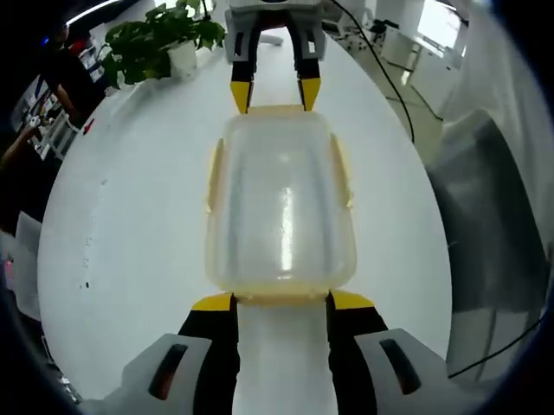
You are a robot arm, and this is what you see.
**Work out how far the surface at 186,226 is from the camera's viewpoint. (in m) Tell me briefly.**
The surface at 186,226 lies at roughly 0.207 meters from the camera.

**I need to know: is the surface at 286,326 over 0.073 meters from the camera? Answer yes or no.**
Yes

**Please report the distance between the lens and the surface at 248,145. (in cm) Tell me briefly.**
Relative to the camera, the surface at 248,145 sits at a depth of 22.5 centimeters.

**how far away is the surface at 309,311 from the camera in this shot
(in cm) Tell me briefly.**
Along the camera's viewing axis, the surface at 309,311 is 16.8 centimeters out.

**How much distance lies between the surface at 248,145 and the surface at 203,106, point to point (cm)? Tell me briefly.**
Straight-line distance, the surface at 248,145 to the surface at 203,106: 18.2 centimeters.

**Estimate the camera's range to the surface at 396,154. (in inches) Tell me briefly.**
In camera coordinates, the surface at 396,154 has a depth of 9.7 inches.

